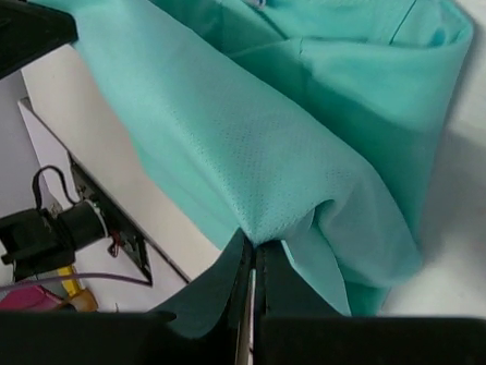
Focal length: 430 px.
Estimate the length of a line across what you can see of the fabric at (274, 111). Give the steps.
Actual size ≈ 18.2 cm
Edges: (91, 70), (434, 148)
Apparent size = √((434 − 91)² + (148 − 70)²) = 352 px
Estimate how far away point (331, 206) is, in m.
0.152
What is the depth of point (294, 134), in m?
0.165
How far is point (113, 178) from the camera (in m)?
0.564
